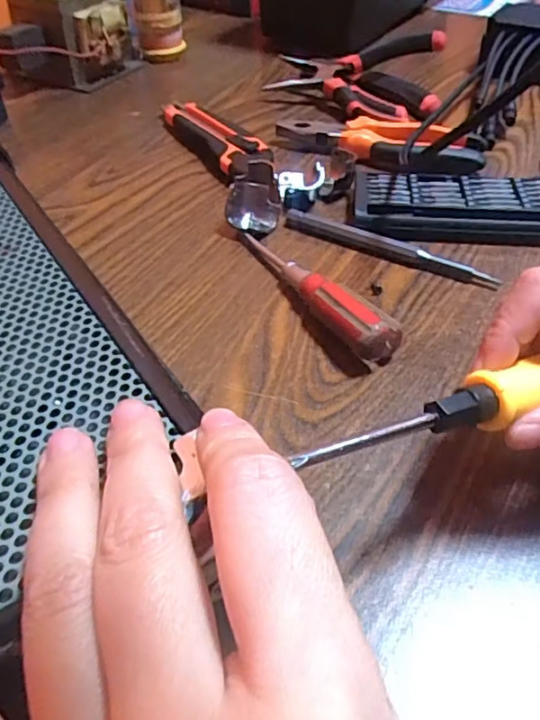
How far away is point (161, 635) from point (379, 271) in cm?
29.0

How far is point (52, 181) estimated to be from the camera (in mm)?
431

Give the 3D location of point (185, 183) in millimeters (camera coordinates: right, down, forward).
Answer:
(-62, -129, 428)

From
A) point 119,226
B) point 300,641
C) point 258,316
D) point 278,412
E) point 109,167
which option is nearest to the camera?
point 300,641

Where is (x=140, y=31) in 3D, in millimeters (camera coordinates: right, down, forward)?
(-130, -330, 585)

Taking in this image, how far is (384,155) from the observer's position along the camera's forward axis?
1.430 feet

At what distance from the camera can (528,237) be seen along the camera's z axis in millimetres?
368

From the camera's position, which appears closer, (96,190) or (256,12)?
(96,190)

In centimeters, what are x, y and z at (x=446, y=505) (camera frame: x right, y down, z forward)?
(7.2, 5.9, 24.0)

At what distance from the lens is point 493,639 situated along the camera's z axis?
20.5cm

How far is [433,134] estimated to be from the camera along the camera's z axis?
0.440m

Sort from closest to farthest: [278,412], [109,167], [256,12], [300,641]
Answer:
[300,641], [278,412], [109,167], [256,12]

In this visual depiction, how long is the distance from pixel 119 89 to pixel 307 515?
0.570 m

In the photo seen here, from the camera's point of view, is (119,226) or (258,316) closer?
(258,316)

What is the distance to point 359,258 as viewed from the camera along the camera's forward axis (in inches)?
14.36

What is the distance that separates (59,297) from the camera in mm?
183

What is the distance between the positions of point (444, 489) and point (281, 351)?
10.7 centimetres

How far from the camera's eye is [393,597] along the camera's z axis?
0.215 meters

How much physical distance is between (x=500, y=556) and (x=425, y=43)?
1.473 ft

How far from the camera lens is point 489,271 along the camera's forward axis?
35.4cm

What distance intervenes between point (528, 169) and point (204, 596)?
1.462 ft

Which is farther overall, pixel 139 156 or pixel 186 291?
pixel 139 156

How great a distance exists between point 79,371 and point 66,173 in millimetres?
332
